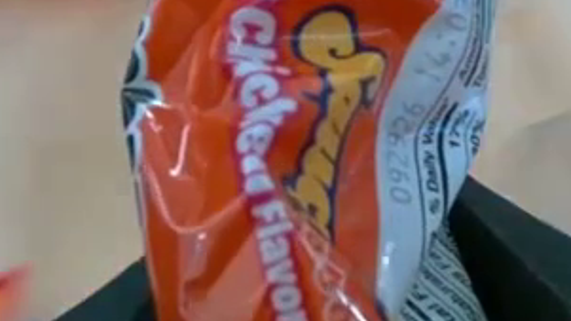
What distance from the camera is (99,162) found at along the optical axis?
307mm

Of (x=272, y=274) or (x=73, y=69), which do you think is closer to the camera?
(x=272, y=274)

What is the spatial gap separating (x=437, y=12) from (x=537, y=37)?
344mm

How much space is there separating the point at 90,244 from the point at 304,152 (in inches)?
9.80

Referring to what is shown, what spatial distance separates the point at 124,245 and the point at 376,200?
9.57 inches

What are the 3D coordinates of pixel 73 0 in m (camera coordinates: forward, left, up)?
(0.356, 0.126, 0.095)

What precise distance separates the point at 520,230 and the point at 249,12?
48 mm

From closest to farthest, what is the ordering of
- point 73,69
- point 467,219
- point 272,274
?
point 272,274 < point 467,219 < point 73,69

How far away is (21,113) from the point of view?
0.32 m

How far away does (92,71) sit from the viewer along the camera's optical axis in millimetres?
333

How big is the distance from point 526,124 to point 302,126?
12.37 inches

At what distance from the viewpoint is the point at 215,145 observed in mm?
58

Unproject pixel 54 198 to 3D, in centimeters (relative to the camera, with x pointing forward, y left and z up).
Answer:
(29.6, 11.2, -1.8)

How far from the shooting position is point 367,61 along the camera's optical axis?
0.209ft

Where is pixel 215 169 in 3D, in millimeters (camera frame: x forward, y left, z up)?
(58, 7, -1)

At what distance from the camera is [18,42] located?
338 millimetres

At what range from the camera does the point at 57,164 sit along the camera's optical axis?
30.5cm

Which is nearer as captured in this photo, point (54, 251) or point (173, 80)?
point (173, 80)

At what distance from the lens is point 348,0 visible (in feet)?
0.21

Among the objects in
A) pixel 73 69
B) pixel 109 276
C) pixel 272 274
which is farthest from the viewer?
pixel 73 69

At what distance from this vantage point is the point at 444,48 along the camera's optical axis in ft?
0.23

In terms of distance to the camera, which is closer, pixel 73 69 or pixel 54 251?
pixel 54 251
